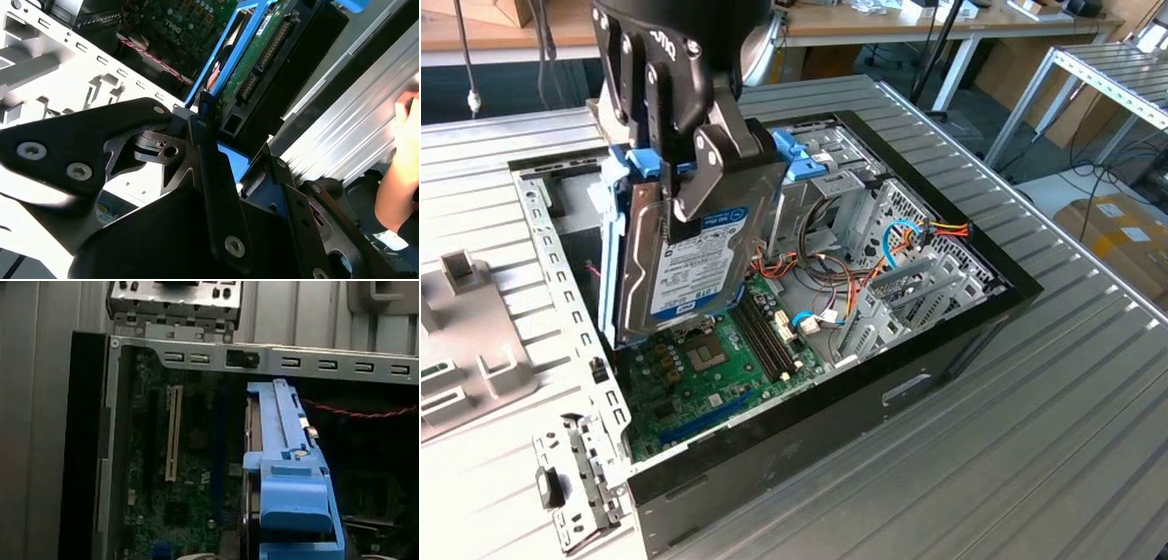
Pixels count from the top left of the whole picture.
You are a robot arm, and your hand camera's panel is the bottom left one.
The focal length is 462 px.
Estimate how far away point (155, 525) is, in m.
0.425
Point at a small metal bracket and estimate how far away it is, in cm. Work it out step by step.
Position in the image: (175, 293)
Edge pixels: (106, 297), (241, 308)
Span in the image = √((241 − 106)² + (308 − 297)²) = 135 px
Physical span ≈ 9.0 cm
Distance = focal length × physical span / span in the image = 462 × 9.0 / 135 = 30.8 cm
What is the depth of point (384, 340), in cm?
44.7
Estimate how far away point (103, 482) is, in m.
0.273
